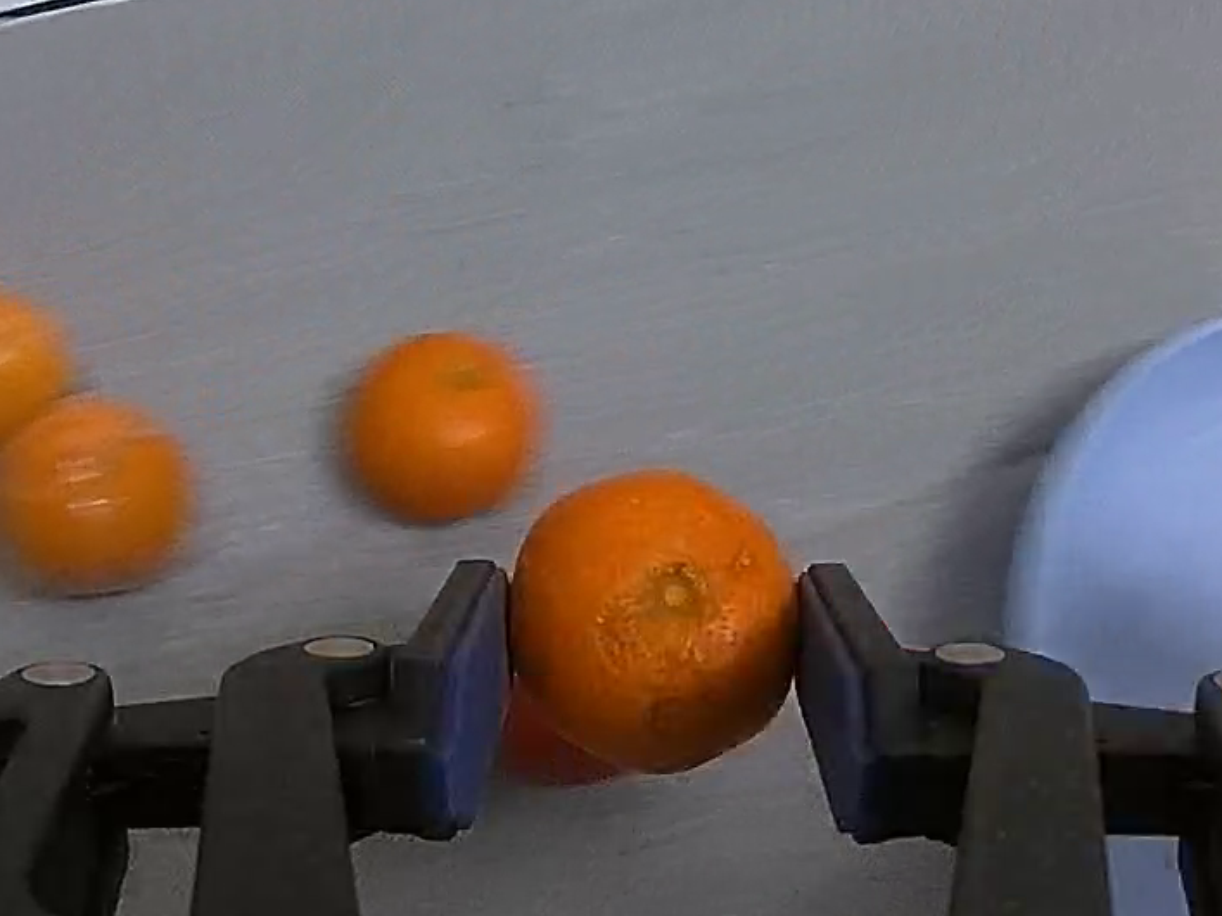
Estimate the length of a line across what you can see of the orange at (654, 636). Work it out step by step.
Real size ~ 3.5 cm
Edge pixels: (654, 470), (654, 775)
Size in the image = 775 - 470 = 305 px
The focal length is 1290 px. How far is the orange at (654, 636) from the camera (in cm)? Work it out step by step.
Distance = focal length * real size / size in the image = 1290 * 3.5 / 305 = 14.8 cm
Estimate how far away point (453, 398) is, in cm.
25.2
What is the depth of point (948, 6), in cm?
37.6
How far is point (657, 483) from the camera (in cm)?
14.9
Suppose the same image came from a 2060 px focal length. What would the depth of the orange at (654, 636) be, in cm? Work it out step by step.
Distance = focal length * real size / size in the image = 2060 * 3.5 / 305 = 23.6 cm
